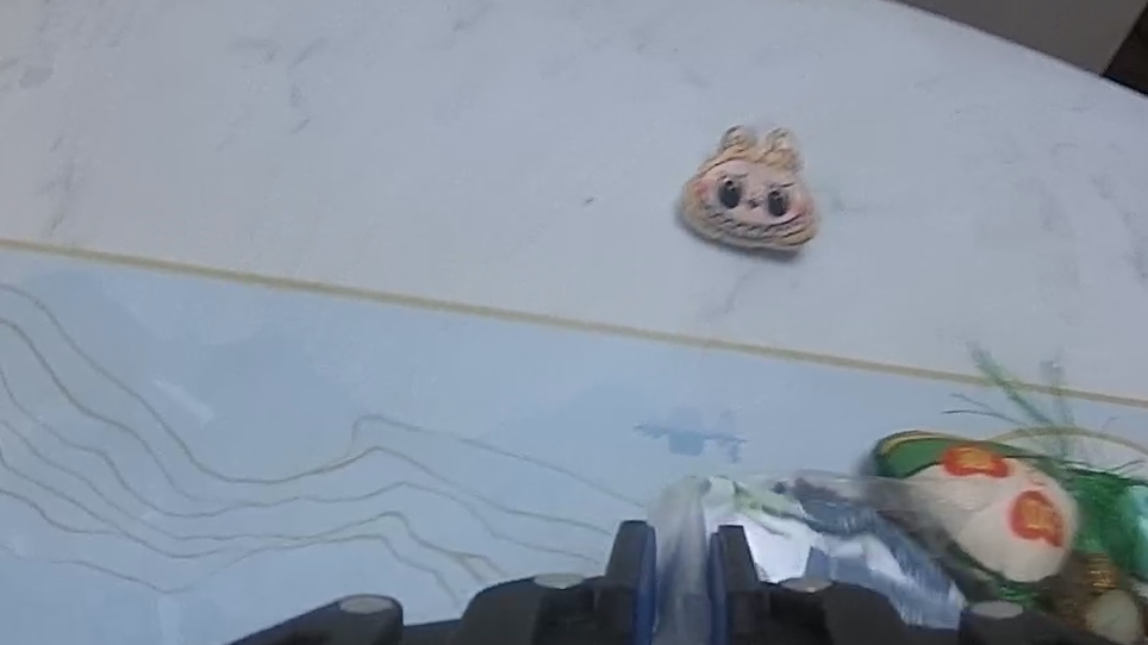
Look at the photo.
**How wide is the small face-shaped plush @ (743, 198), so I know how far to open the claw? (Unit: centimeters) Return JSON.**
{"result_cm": 4.8}

